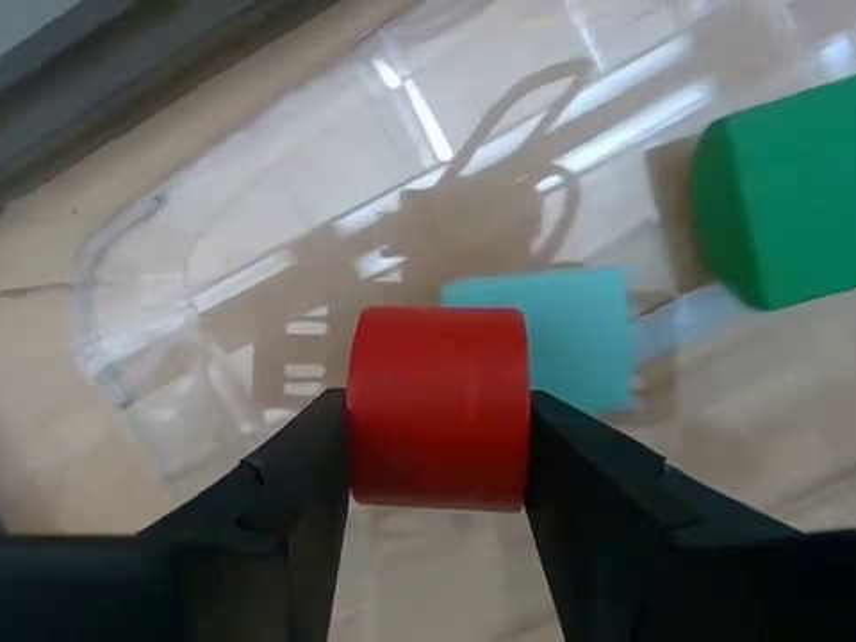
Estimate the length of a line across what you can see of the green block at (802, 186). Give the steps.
Physical size ~ 3.8 cm
Edge pixels: (779, 99), (831, 292)
Size in the image = sqrt((831 - 779)**2 + (292 - 99)**2) = 200 px
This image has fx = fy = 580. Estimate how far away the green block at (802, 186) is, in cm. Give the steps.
Distance = focal length * physical size / size in the image = 580 * 3.8 / 200 = 11.0 cm
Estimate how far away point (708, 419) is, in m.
0.14
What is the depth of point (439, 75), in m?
0.13
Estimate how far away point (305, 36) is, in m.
0.13
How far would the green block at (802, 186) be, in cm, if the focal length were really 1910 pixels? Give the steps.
Distance = focal length * physical size / size in the image = 1910 * 3.8 / 200 = 36.3 cm
